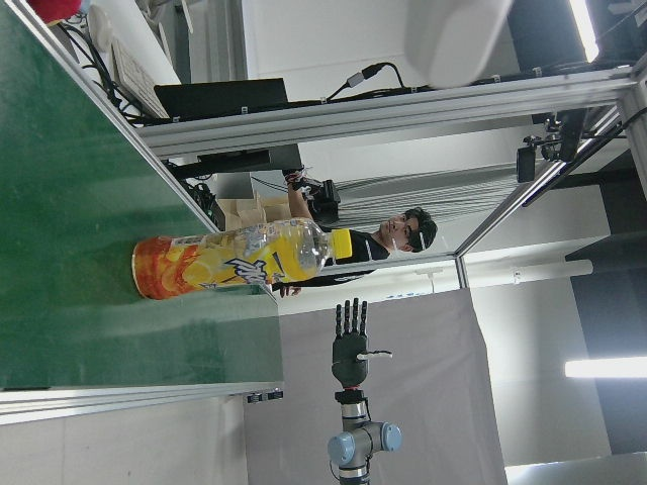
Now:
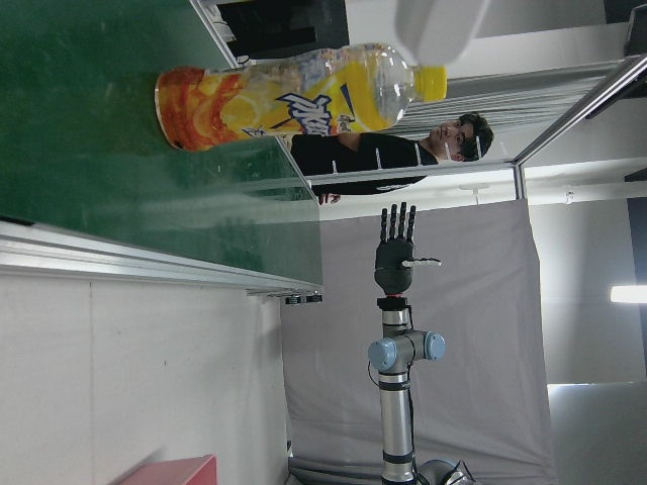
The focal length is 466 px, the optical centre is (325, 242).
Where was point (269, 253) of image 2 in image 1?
[227, 362]
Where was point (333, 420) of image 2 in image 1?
out of view
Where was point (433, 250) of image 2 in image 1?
[387, 339]
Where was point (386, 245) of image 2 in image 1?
[341, 339]
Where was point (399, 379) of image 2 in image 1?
[359, 473]
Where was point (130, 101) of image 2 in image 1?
[114, 274]
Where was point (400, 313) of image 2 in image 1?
[358, 406]
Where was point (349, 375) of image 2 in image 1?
[313, 471]
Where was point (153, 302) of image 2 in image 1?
[118, 414]
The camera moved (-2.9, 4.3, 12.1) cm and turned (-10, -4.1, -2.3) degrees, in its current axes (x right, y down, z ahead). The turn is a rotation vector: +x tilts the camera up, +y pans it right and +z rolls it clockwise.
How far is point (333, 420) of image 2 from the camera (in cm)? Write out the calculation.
Match in image 1: out of view, so can't triangulate
Depth: about 171.3 cm
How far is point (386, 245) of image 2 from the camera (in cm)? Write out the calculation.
Match in image 1: (341, 339)
Lens distortion: small
Corrected for the turn = (341, 339) rotated by (10, 4.1, 2.3) degrees = (372, 258)
Disparity in x = 372 - 386 = -14 px
Pixels from centre = 372 - 325 = 47 px
Depth = (focal length * move right - pixels from centre * move ahead) / disparity = (466 * (-2.9) - 47 * 12.1) / (-14) = (-1351.4 - 568.7) / (-14) = -1920.1 / (-14) = 137.2 cm
